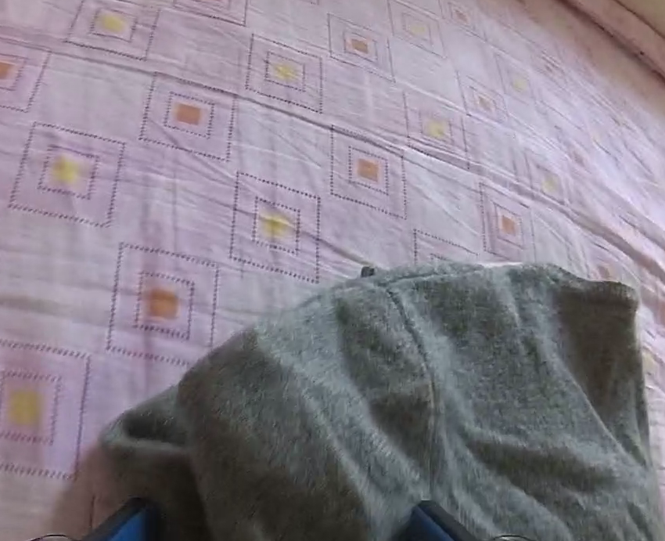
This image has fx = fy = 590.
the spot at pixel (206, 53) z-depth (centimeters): 23.9
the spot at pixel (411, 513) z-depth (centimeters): 14.0
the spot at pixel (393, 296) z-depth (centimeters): 18.1
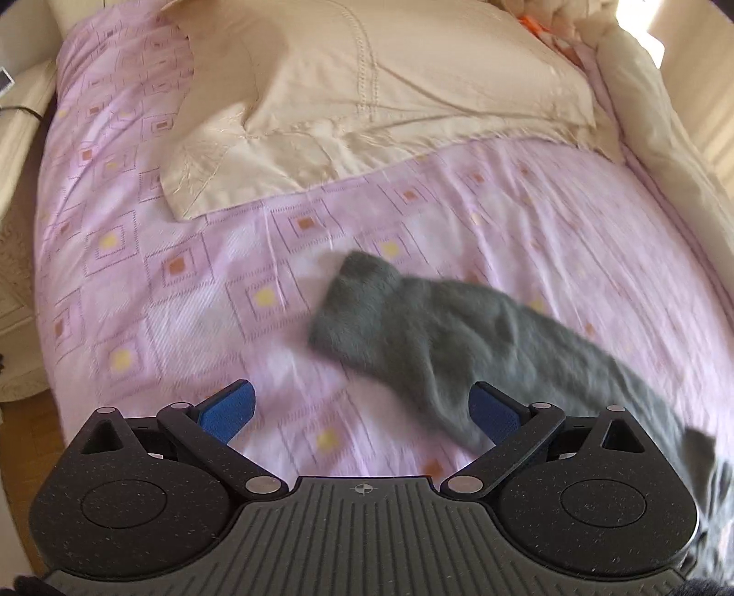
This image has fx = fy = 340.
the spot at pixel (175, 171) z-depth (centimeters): 20.2
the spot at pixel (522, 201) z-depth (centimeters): 28.6
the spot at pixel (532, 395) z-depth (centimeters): 18.4
